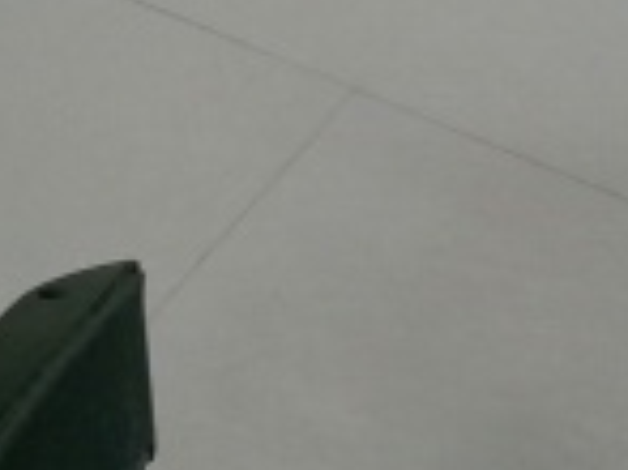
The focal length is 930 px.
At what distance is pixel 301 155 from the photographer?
18.3cm

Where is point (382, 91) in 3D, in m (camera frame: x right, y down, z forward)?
(0.015, -0.029, 0.191)

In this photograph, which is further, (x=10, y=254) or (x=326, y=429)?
(x=10, y=254)

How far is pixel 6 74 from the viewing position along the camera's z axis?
0.211 metres

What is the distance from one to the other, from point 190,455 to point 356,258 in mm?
45

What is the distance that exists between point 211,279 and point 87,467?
0.277 ft

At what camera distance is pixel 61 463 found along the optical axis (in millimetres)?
79

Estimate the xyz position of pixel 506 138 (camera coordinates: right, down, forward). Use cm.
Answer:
(3.8, -1.9, 17.8)

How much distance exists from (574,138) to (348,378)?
0.216 ft

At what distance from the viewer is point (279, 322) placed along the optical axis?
160mm

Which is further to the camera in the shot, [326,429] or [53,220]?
[53,220]

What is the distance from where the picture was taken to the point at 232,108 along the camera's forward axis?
0.194m

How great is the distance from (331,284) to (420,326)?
0.060ft

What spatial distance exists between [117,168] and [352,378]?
6.9cm

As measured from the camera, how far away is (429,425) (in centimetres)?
14.4

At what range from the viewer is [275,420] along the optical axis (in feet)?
0.487

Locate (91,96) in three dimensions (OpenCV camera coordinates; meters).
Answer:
(-0.046, -0.029, 0.203)

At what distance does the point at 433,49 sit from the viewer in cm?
19.6

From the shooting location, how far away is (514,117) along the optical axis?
0.181 m
